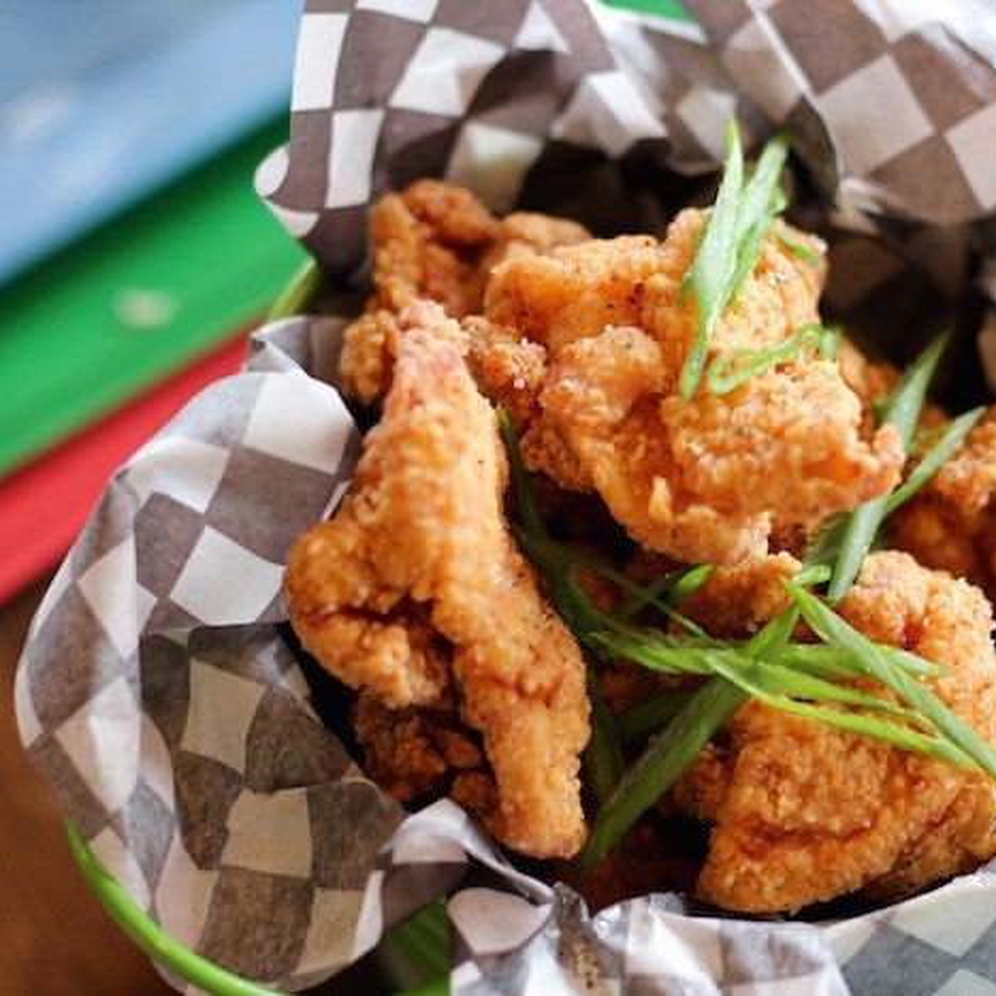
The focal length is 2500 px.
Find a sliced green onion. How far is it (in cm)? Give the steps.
Location: (730, 244)
Edge pixels: (681, 395), (775, 135)
Apparent span = √((775 - 681)² + (395 - 135)²) = 276 px
Actual span ≈ 4.5 cm
Depth = focal length × actual span / apparent span = 2500 × 4.5 / 276 = 40.8 cm
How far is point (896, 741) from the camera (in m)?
0.39
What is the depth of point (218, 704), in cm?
40.5
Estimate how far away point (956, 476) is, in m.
0.43
